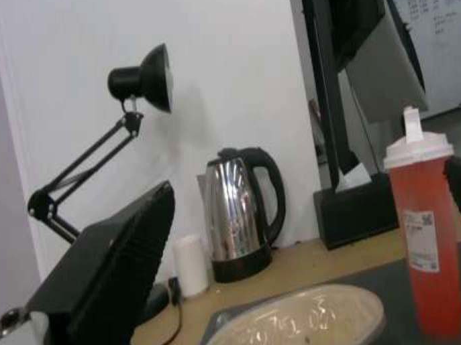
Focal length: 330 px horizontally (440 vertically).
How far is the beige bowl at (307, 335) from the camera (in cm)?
39.8
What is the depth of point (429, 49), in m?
2.801
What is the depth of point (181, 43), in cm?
92.5
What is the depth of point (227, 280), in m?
0.792
